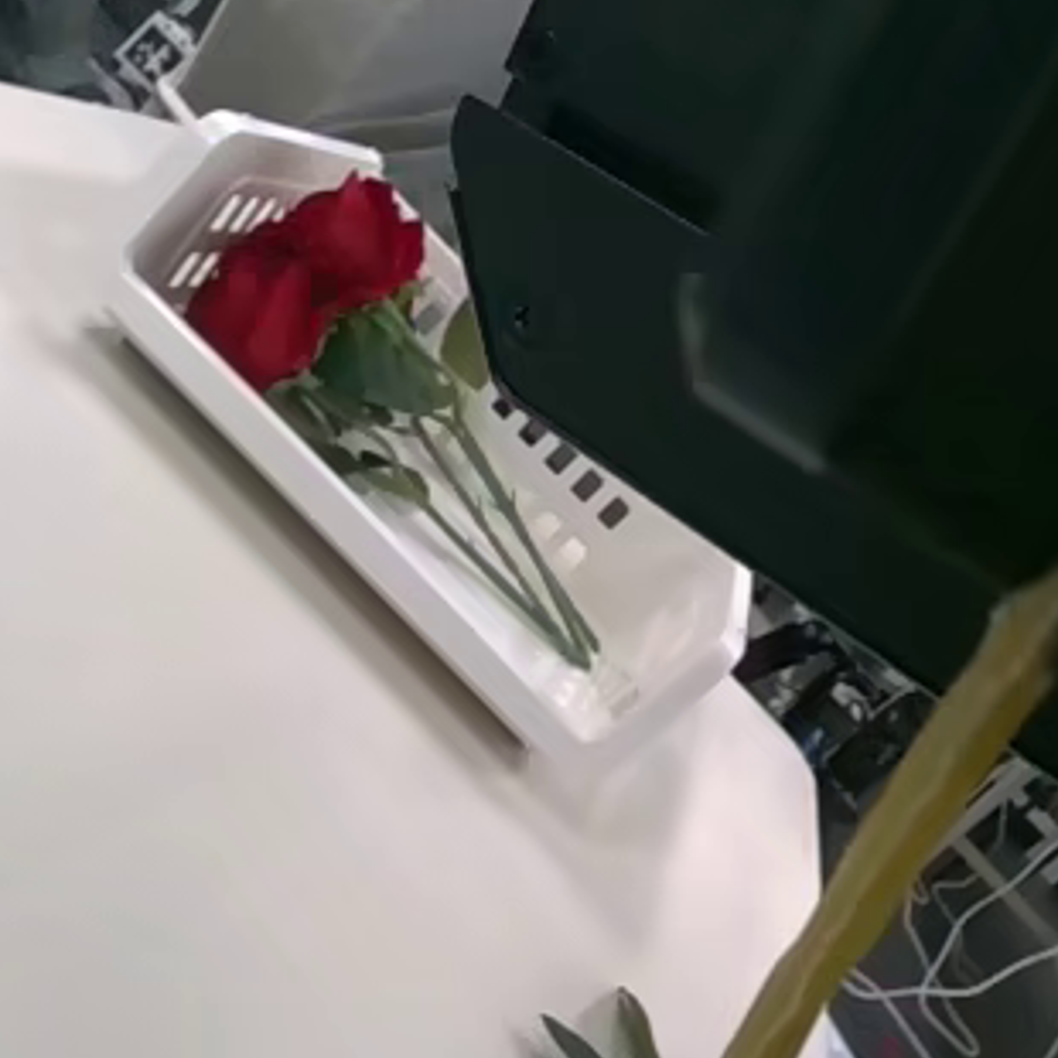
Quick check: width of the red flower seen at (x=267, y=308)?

approximately 0.062 m

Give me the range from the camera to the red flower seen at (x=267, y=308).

approximately 0.663 m

